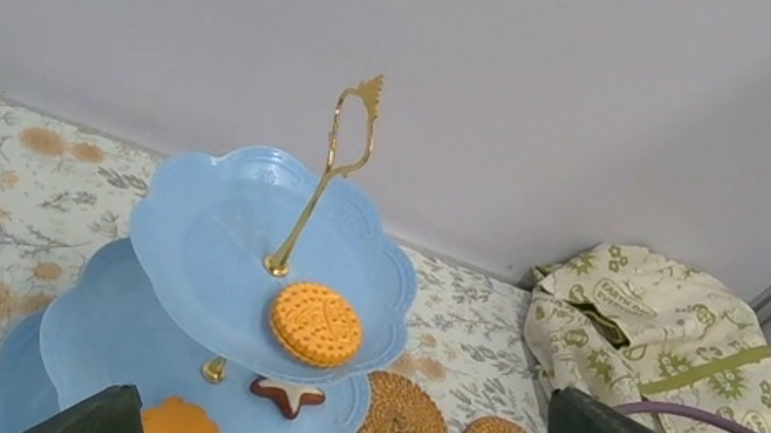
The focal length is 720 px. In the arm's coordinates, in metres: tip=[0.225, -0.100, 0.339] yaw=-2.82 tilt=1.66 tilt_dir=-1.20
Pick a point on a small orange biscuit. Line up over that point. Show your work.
Small orange biscuit: pixel (315, 322)
Spot straight below the gripper: below the image
Gap right in the image ≈ 0.041 m
Gap up in the image ≈ 0.154 m
Image right, in the arm's axes = (cos(yaw), sin(yaw)) = (cos(-2.82), sin(-2.82)) = (-0.949, -0.316)
Image up, in the arm's axes = (-sin(yaw), cos(yaw)) = (0.316, -0.949)
Move = gap right * image right + gap up * image up = 0.041 * (-0.949, -0.316) + 0.154 * (0.316, -0.949) = (0.010, -0.159) m
New position = tip + move = (0.225, -0.100) + (0.010, -0.159) = (0.235, -0.259) m
Length of the move = sqrt(0.010^2 + (-0.159)^2) = 0.159 m
Lined up before the move (within 0.02 m)? 0.159 >= 0.02, so no
